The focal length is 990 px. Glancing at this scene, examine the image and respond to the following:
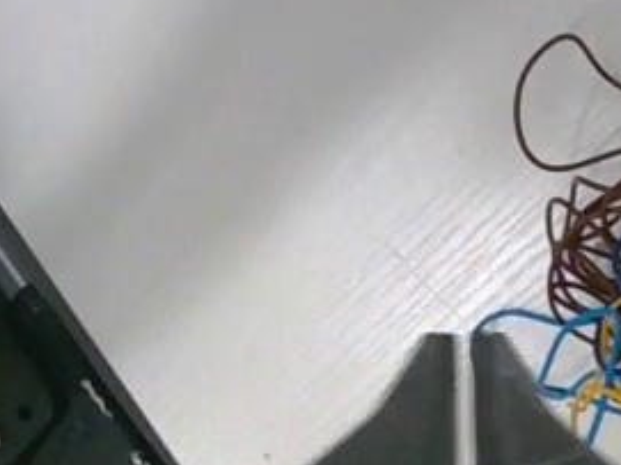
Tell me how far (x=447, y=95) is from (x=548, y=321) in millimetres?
81

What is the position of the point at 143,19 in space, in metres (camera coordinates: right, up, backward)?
(-0.060, 0.080, -0.387)

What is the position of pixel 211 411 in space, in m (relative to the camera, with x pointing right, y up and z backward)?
(-0.034, -0.065, -0.372)

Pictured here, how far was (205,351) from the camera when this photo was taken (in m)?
0.37

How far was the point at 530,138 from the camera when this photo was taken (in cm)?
30.8

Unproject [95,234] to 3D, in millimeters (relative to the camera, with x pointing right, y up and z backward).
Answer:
(-80, -1, -399)

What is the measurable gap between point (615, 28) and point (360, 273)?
0.12 metres

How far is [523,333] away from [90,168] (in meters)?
0.18

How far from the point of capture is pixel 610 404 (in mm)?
282

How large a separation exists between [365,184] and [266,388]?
82mm

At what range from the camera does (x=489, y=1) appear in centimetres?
31.6

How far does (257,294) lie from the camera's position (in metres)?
0.36

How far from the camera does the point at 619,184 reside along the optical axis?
28.0cm

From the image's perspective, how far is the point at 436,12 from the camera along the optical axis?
32.5 cm

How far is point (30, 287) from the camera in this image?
41.5cm

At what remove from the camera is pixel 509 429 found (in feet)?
0.33

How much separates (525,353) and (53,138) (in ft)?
0.69

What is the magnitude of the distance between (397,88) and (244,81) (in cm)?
6.1
